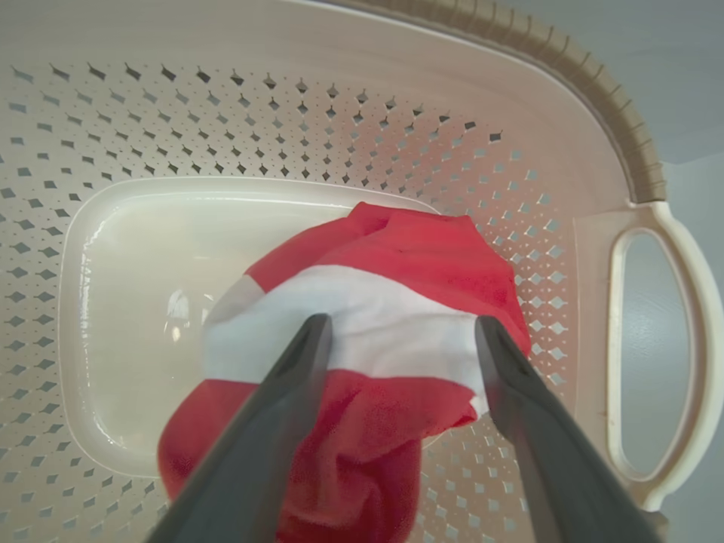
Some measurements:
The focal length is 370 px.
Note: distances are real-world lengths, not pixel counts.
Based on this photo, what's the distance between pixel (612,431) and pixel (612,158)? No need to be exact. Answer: 9 cm
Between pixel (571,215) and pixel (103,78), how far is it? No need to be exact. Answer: 19 cm
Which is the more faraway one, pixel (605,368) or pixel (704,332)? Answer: pixel (605,368)
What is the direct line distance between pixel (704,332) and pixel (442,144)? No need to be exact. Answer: 12 cm
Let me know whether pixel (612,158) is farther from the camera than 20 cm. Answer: no
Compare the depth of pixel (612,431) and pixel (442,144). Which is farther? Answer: pixel (442,144)
